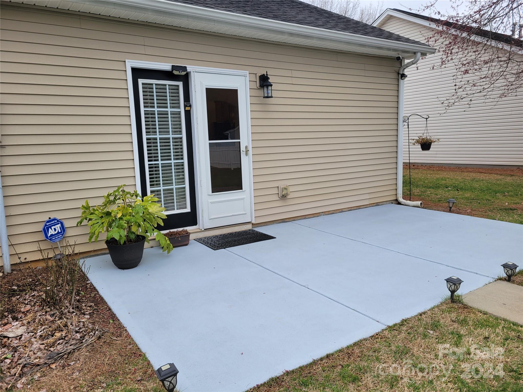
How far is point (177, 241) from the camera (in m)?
4.859
